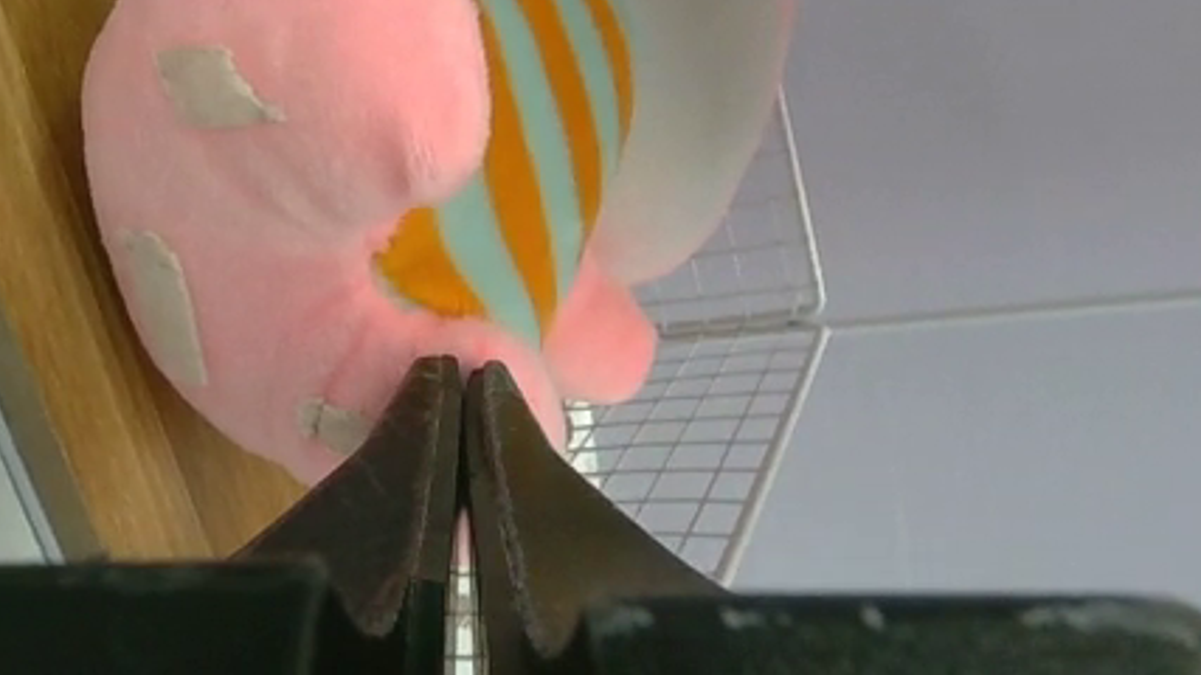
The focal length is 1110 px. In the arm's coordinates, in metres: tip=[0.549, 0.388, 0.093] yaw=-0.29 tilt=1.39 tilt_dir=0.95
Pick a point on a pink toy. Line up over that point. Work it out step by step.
Pink toy: pixel (434, 105)
Going straight down, the gripper lands at: (136, 415)
Gap right in the image: about -0.032 m (measured in the arm's xy plane; from this camera angle, the point appears right of the landing spot)
Gap up in the image: about 0.024 m
Image right, in the arm's axes = (cos(yaw), sin(yaw)) = (cos(-0.29), sin(-0.29)) = (0.958, -0.286)
Image up, in the arm's axes = (-sin(yaw), cos(yaw)) = (0.286, 0.958)
Move = gap right * image right + gap up * image up = -0.032 * (0.958, -0.286) + 0.024 * (0.286, 0.958) = (-0.024, 0.032) m
Goal = tip + move = (0.549, 0.388) + (-0.024, 0.032) = (0.525, 0.420) m
Distance to move = sqrt((-0.024)^2 + 0.032^2) = 0.040 m
Lined up before the move (within 0.02 m)? 0.040 >= 0.02, so no
